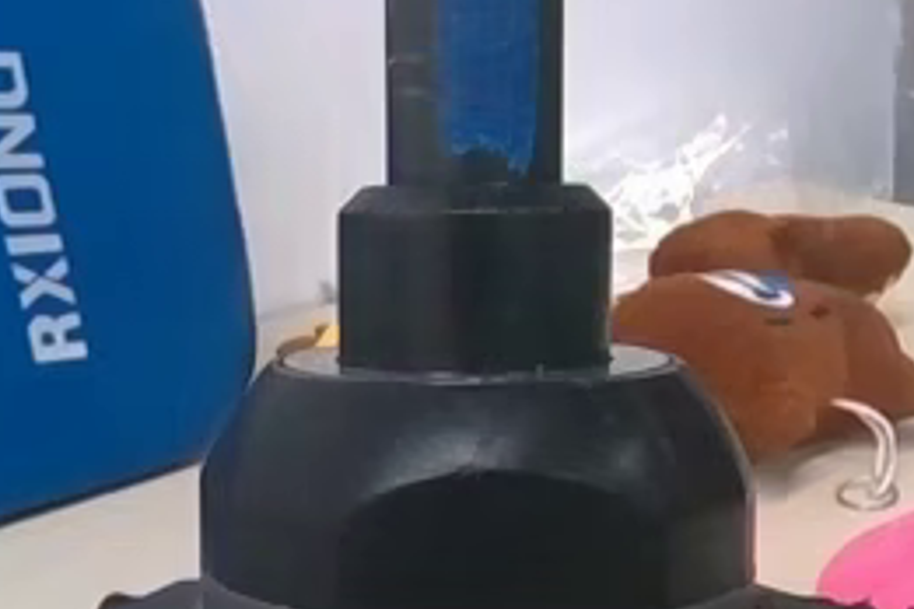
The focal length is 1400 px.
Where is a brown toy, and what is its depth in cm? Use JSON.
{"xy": [866, 250], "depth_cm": 50.7}
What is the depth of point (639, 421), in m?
0.079
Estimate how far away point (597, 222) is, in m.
0.084
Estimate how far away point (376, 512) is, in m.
0.076
